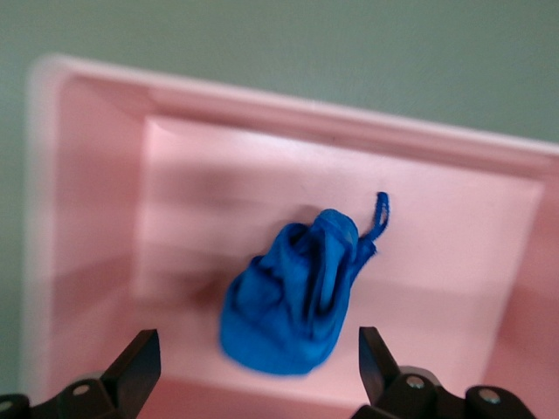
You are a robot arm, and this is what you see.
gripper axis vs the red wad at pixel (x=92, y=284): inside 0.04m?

I can't see the red wad here.

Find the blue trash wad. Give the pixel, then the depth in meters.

(x=297, y=301), 0.223m

